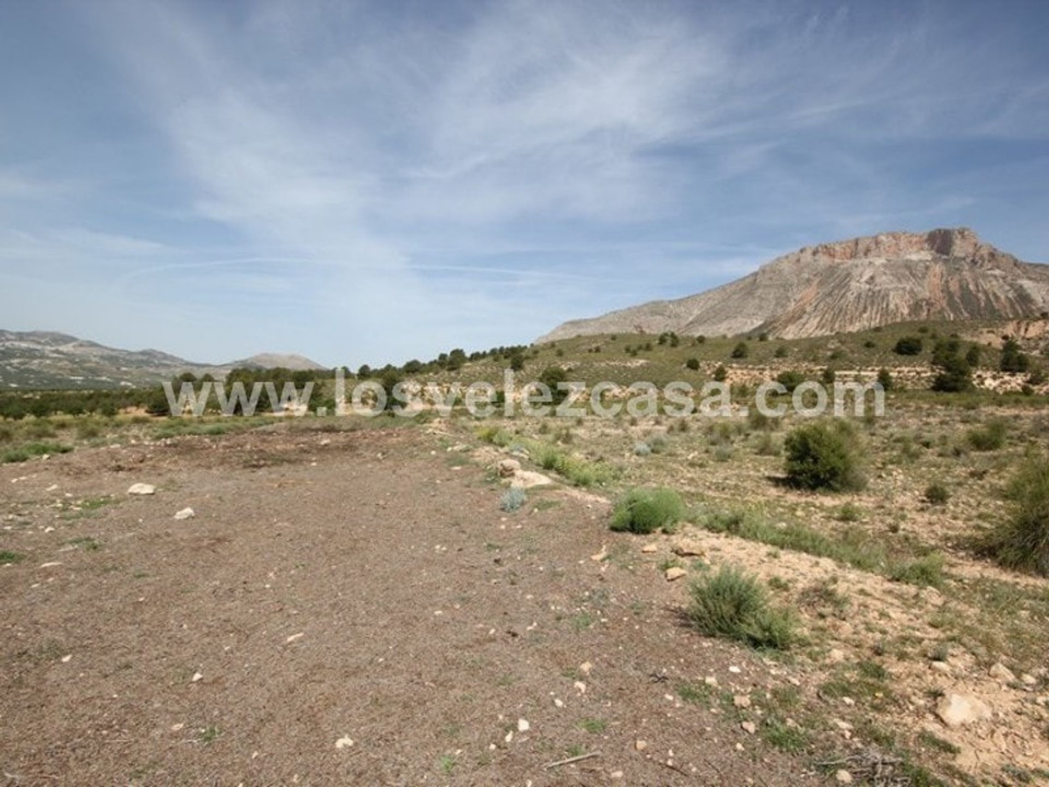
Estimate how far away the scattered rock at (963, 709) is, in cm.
379.3
